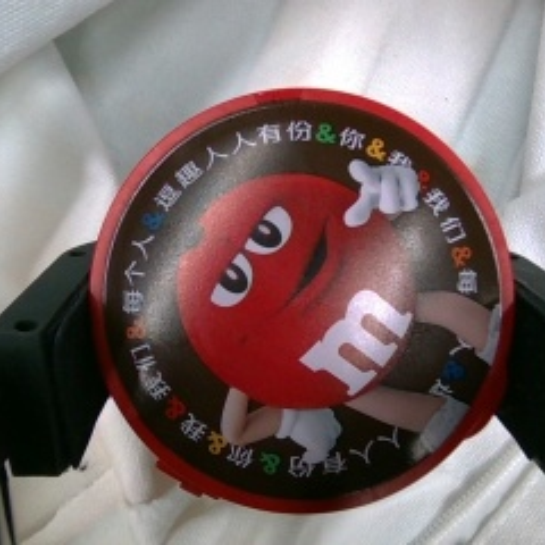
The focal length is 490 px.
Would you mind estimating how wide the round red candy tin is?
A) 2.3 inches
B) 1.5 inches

A)

